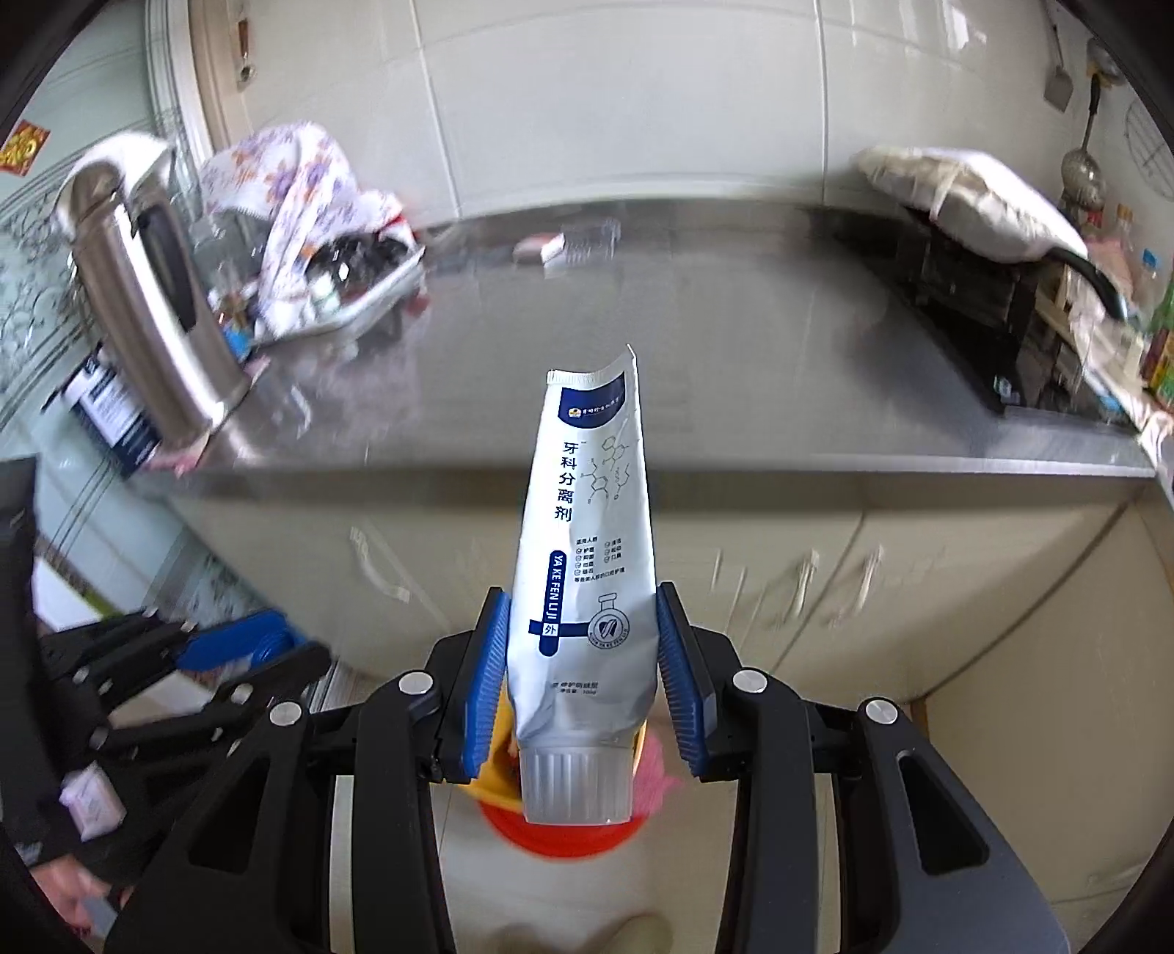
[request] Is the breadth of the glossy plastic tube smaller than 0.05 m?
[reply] yes
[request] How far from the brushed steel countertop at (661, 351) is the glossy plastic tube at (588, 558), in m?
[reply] 0.253 m
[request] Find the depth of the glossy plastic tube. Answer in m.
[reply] 0.125 m
